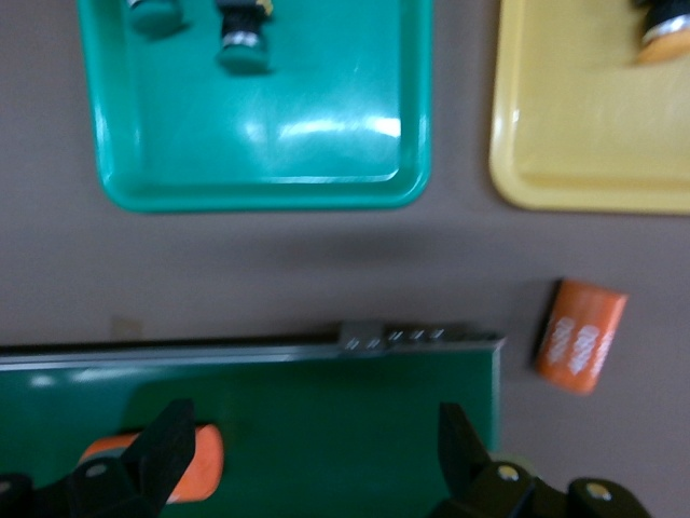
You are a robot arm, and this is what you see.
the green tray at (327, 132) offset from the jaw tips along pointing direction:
181 mm.
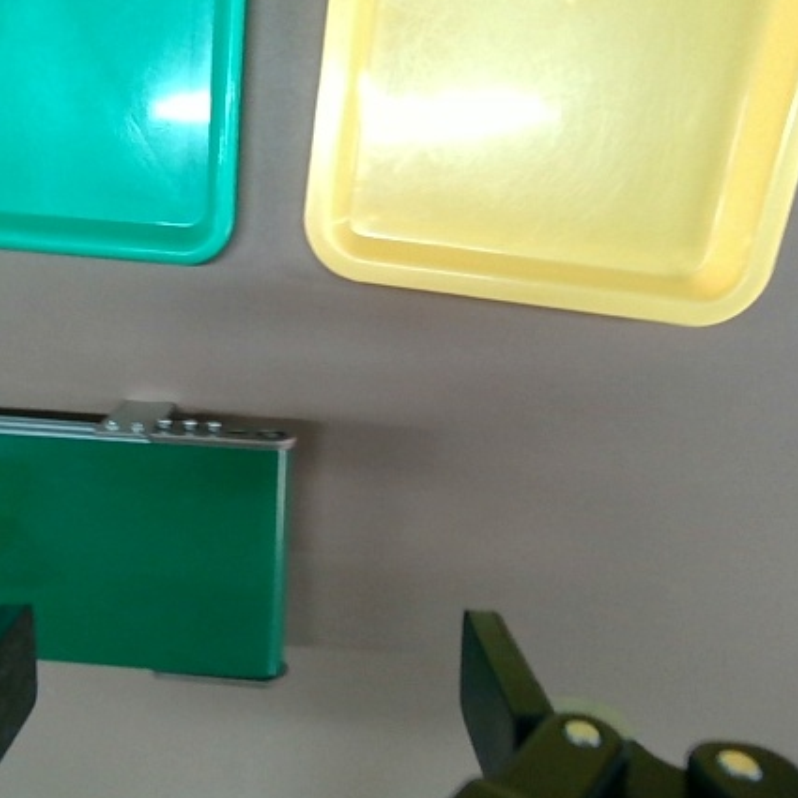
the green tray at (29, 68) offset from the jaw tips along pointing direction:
303 mm.
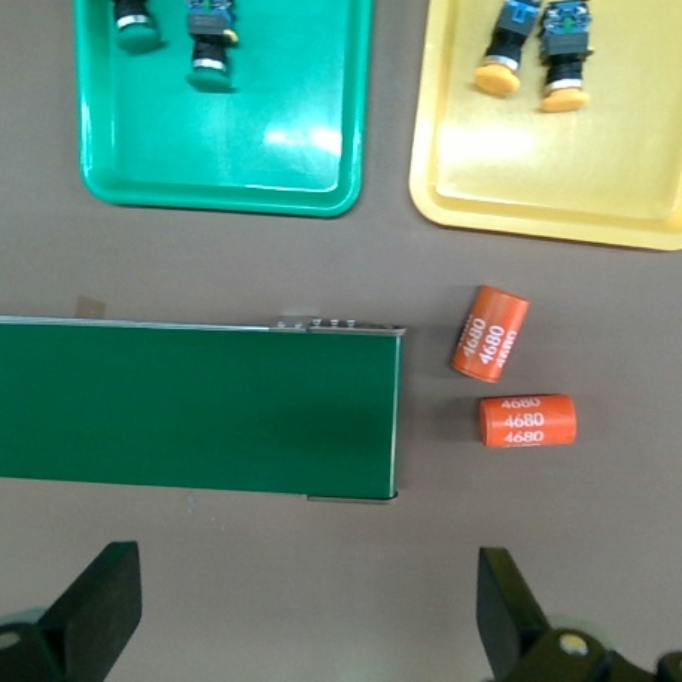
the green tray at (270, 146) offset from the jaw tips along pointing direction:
386 mm.
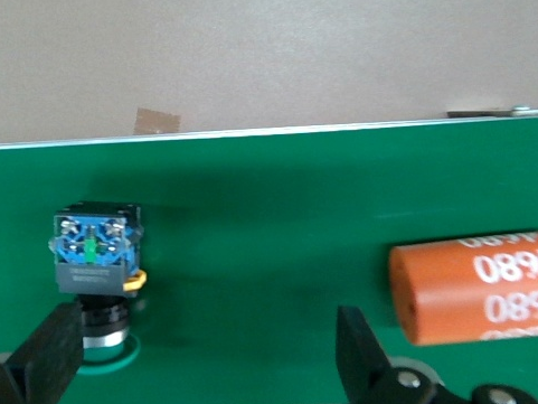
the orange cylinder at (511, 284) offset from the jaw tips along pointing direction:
25 mm.
